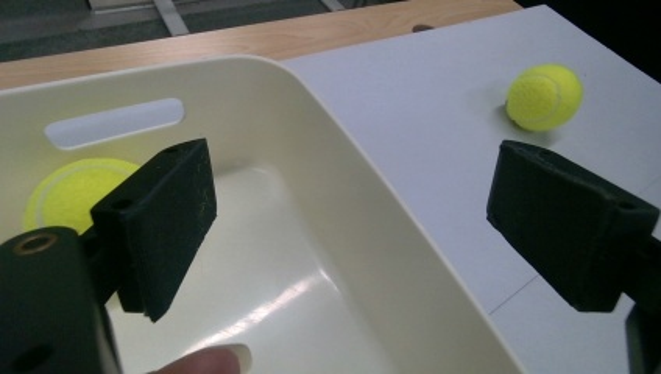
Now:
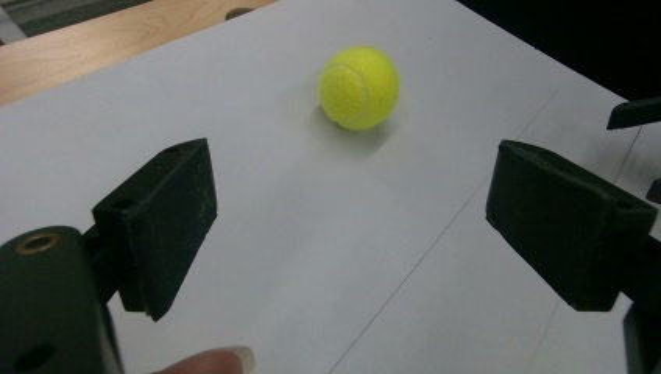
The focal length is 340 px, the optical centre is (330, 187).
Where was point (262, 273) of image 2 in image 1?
[466, 211]
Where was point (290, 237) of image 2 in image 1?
[485, 193]
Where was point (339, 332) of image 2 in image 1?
[525, 266]
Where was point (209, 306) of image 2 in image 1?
[432, 221]
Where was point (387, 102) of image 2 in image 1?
[571, 110]
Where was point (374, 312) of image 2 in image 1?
hidden
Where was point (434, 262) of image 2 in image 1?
hidden
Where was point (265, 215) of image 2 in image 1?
[465, 173]
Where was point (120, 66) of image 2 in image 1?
[352, 49]
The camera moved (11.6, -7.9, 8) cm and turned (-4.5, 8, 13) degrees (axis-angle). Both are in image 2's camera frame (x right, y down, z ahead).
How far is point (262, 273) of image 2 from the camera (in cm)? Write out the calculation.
In image 1: (466, 211)
Lens distortion: small
With the camera's turn undone = (466, 211) rotated by (4.5, -8, -13) degrees = (413, 159)
Shift in x = 413 - 262 = 151 px
Pixels from centre = 413 - 330 = 83 px
Depth = (focal length × move right - pixels from centre × move ahead) / shift = (340 × 11.6 - 83 × 8) / 151 = (3944 - 664) / 151 = 3280 / 151 = 21.7 cm
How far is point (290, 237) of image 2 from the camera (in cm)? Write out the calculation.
In image 1: (485, 193)
Lens distortion: small
With the camera's turn undone = (485, 193) rotated by (4.5, -8, -13) degrees = (426, 139)
Shift in x = 426 - 290 = 136 px
Pixels from centre = 426 - 330 = 96 px
Depth = (focal length × move right - pixels from centre × move ahead) / shift = (340 × 11.6 - 96 × 8) / 136 = (3944 - 768) / 136 = 3176 / 136 = 23.4 cm
